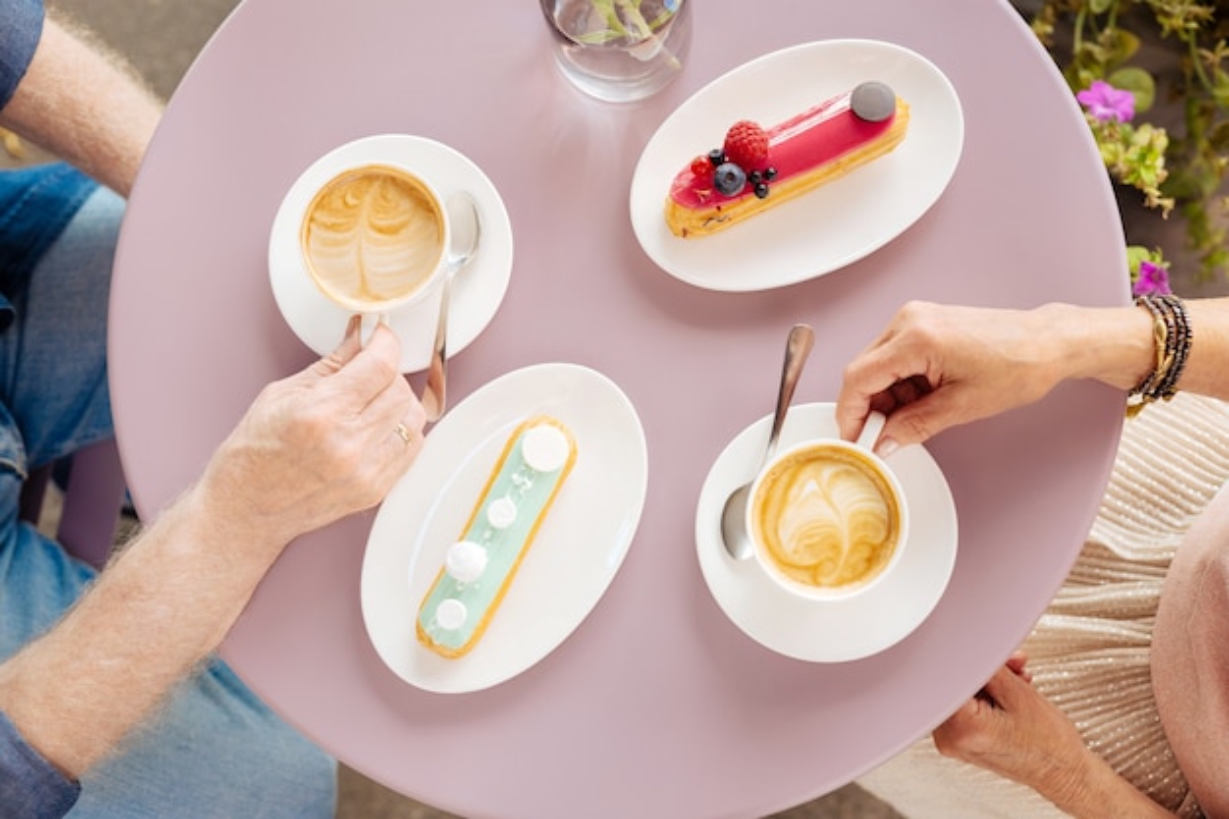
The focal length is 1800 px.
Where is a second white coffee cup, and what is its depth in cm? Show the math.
Position in the image: (829, 517)
Edges: (792, 594), (878, 413)
Apparent span = √((878 − 792)² + (594 − 413)²) = 200 px
Physical span ≈ 11.3 cm
Distance from the camera = focal length × physical span ÷ apparent span = 1800 × 11.3 ÷ 200 = 101.7 cm
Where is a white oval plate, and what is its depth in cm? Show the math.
Position in the image: (823, 209)
Edges: (639, 236), (957, 99)
Apparent span = √((957 − 639)² + (236 − 99)²) = 346 px
Physical span ≈ 20.6 cm
Distance from the camera = focal length × physical span ÷ apparent span = 1800 × 20.6 ÷ 346 = 107.2 cm
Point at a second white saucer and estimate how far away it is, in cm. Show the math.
Position in the image: (468, 283)
Edges: (271, 283), (509, 220)
Apparent span = √((509 − 271)² + (283 − 220)²) = 246 px
Physical span ≈ 14.6 cm
Distance from the camera = focal length × physical span ÷ apparent span = 1800 × 14.6 ÷ 246 = 106.8 cm
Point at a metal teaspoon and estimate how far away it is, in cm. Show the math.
Position in the image: (778, 421)
Edges: (731, 556), (805, 325)
Apparent span = √((805 − 731)² + (556 − 325)²) = 243 px
Physical span ≈ 14.1 cm
Distance from the camera = focal length × physical span ÷ apparent span = 1800 × 14.1 ÷ 243 = 104.4 cm
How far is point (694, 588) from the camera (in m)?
1.049
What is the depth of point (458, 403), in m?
1.063
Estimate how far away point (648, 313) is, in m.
1.073
